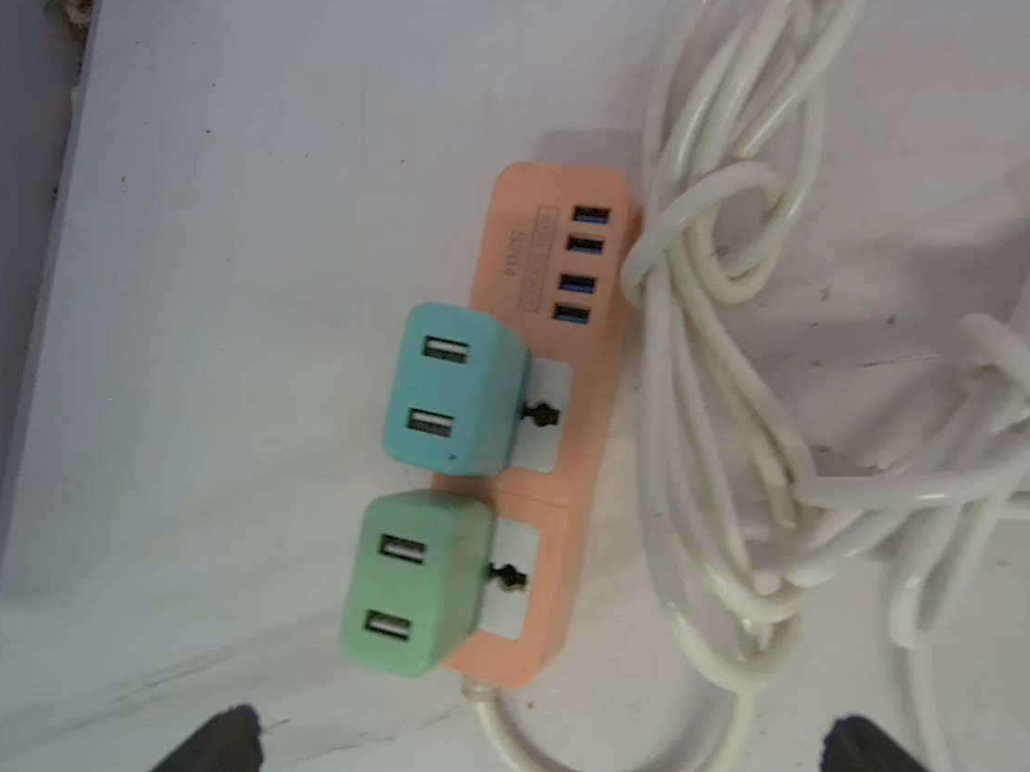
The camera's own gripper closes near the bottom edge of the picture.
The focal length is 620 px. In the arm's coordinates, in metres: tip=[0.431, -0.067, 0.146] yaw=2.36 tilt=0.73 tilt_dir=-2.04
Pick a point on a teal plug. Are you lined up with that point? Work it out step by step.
Teal plug: at (466, 357)
Spot straight below the gripper: (644, 637)
Offset right in the picture: about -0.034 m
Offset up in the picture: about 0.073 m
Picture right, in the arm's axes = (cos(yaw), sin(yaw)) = (cos(2.36), sin(2.36)) = (-0.710, 0.704)
Picture up, in the arm's axes = (-sin(yaw), cos(yaw)) = (-0.704, -0.710)
Move = offset right * picture right + offset up * picture up = -0.034 * (-0.710, 0.704) + 0.073 * (-0.704, -0.710) = (-0.027, -0.076) m
Goal = tip + move = (0.431, -0.067) + (-0.027, -0.076) = (0.404, -0.143) m
Length of the move = sqrt((-0.027)^2 + (-0.076)^2) = 0.081 m
Lined up (within 0.02 m)? 0.081 >= 0.02, so no
